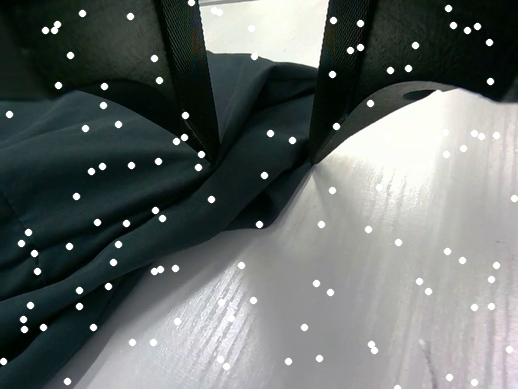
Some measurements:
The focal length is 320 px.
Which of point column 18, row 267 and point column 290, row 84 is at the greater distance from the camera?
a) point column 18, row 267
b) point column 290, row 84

b

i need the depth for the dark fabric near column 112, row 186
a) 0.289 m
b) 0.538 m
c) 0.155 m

c

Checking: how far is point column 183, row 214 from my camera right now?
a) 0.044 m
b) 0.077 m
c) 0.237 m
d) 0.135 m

d

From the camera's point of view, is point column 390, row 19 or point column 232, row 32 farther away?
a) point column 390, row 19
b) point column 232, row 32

b

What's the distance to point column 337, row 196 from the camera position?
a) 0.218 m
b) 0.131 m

b

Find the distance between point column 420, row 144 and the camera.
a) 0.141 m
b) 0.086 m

a

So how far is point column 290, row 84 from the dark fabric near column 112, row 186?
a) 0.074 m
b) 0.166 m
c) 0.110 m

c

